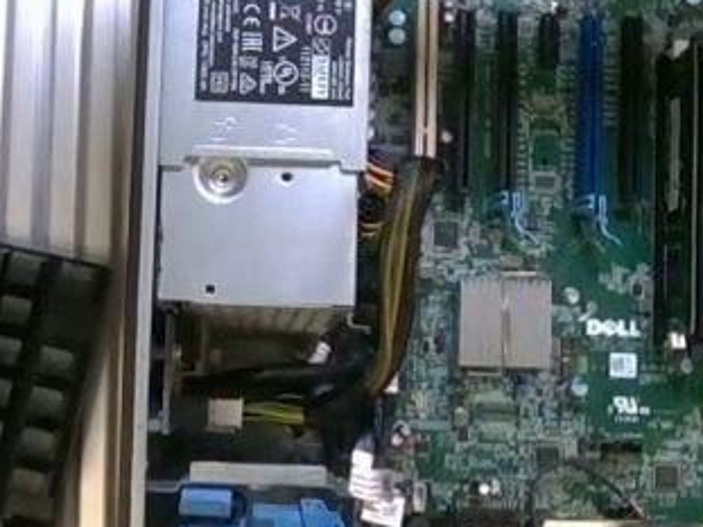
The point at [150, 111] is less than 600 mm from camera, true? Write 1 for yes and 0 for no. 1
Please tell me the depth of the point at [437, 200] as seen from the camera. around 451 mm
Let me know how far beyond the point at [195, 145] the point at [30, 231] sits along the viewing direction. around 161 mm
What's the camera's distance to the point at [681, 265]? around 436 mm
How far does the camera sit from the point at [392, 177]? around 371 mm
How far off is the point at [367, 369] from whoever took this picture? around 362 mm
